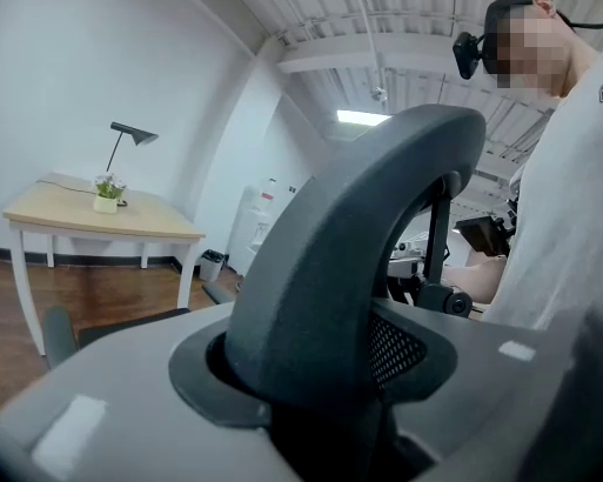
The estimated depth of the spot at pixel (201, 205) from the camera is 1.60 m.
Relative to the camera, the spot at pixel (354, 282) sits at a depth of 0.07 m.
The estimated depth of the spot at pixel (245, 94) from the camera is 1.40 m.
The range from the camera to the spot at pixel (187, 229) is 0.93 m.
